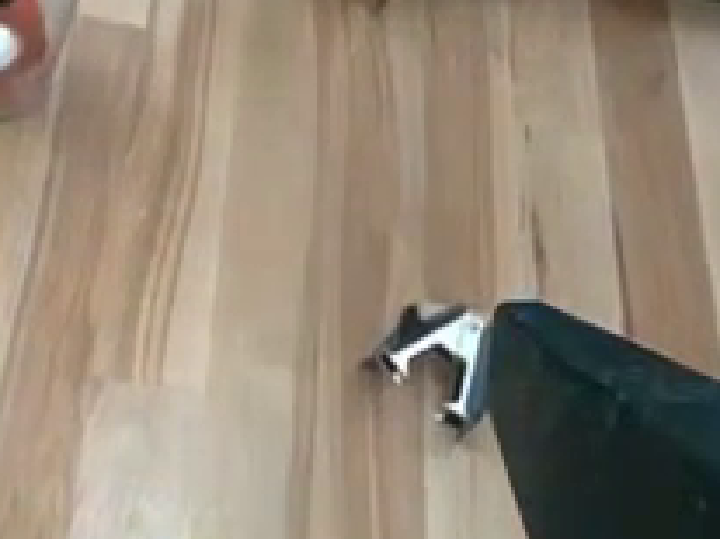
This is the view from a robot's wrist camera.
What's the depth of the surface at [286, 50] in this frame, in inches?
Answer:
20.7
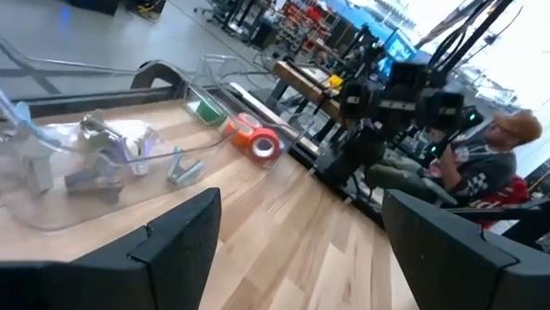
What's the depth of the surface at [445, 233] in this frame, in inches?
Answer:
2.9
